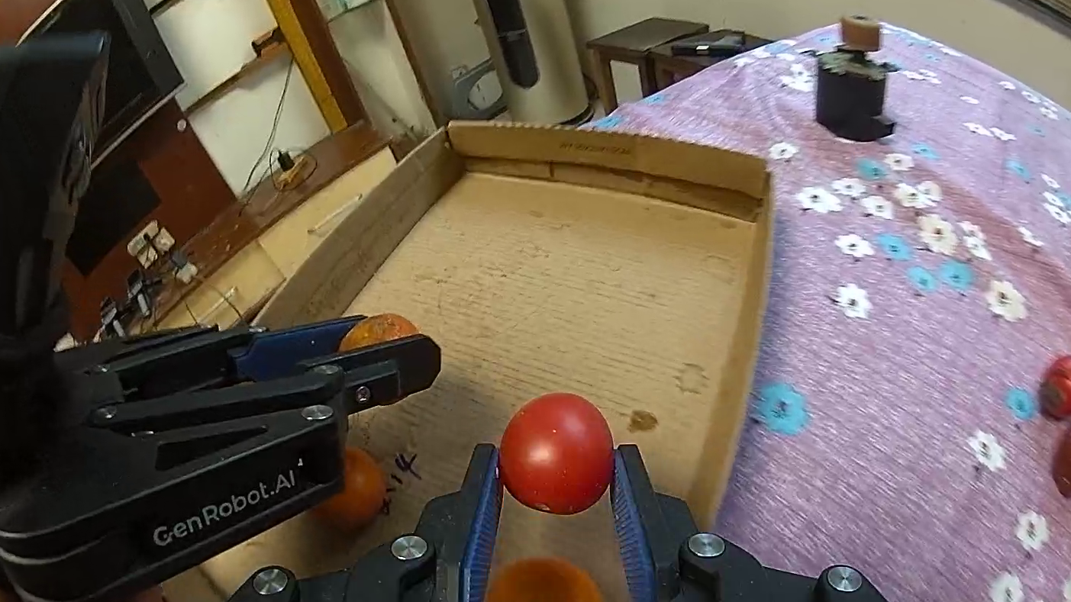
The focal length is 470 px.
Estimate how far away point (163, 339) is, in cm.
12.3
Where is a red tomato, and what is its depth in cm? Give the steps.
Pixel: (555, 457)
Opposite edges: (556, 393), (556, 513)
Apparent size = 513 - 393 = 120 px
Real size ≈ 3.0 cm
Distance = focal length × real size / apparent size = 470 × 3.0 / 120 = 11.8 cm
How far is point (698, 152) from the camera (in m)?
0.23
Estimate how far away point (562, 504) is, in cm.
10.9
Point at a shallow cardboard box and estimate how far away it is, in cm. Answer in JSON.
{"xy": [601, 268], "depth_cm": 22.9}
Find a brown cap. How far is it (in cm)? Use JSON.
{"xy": [860, 33], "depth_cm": 22.4}
